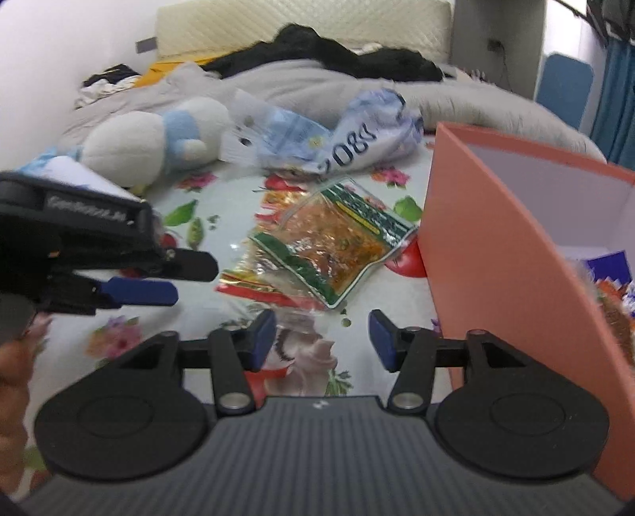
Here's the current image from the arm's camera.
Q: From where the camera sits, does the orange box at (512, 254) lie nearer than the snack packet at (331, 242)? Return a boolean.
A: True
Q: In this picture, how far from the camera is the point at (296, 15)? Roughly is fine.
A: 1304mm, roughly.
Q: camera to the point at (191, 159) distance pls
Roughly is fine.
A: Somewhere near 349mm.
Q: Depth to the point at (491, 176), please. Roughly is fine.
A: The camera is 129mm from the point at (491, 176).
